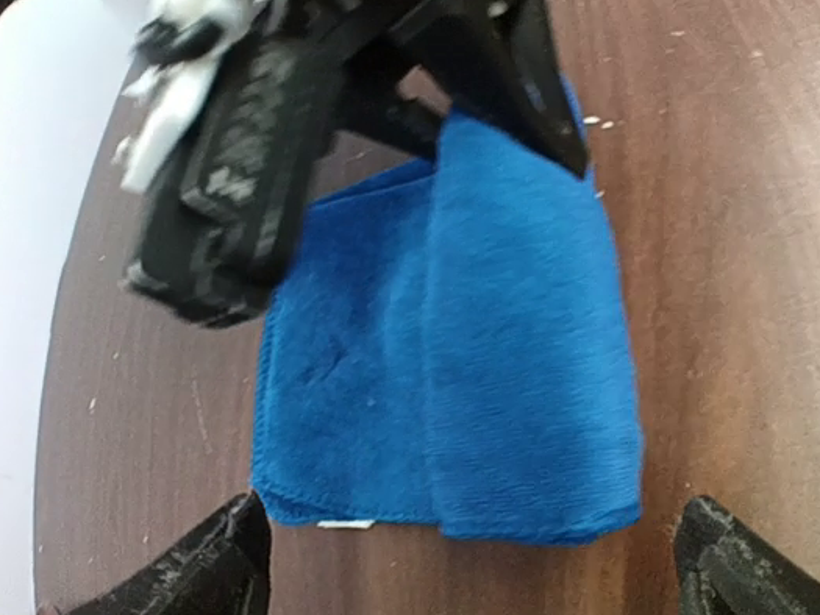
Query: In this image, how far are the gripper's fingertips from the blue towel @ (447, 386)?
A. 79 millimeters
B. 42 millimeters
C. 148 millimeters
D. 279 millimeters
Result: B
